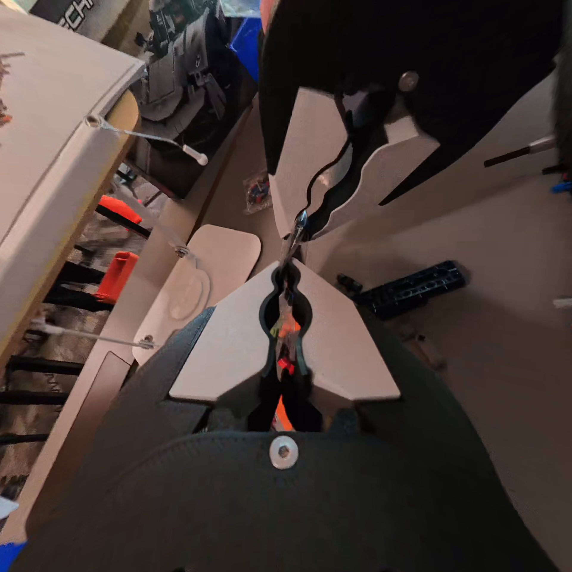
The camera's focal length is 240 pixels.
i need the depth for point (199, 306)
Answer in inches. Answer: 12.1 inches
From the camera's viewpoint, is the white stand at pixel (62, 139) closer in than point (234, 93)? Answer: yep
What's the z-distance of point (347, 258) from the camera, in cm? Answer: 22.6 centimetres
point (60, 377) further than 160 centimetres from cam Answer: yep
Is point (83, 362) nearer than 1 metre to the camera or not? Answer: nope
